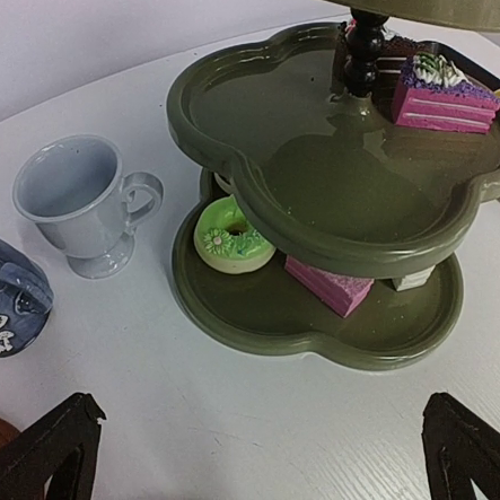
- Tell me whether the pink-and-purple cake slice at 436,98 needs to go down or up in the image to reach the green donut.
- down
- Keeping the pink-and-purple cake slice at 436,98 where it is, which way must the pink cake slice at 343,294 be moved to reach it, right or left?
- right
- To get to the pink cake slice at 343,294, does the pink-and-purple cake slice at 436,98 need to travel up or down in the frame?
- down
